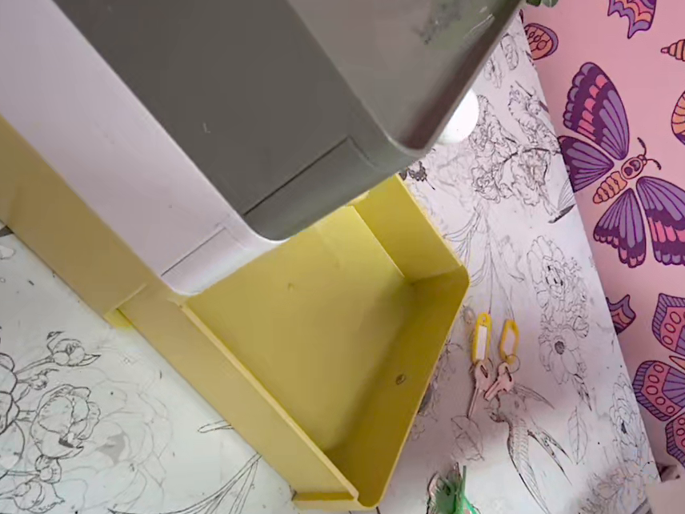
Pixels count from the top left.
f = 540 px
Query: I'd like the distance from the camera to the yellow drawer at <394, 387>.
Result: 0.38 m
Query: Ranking point <346, 85> and point <170, 483> by distance from the camera, which comes out farther?
Result: Point <170, 483>
Query: What distance separates point <170, 483> from the yellow drawer at <394, 387>?
Result: 0.16 m
Query: Of point <231, 343> and point <268, 6>, which lies nearer to the camera?
Result: Point <268, 6>
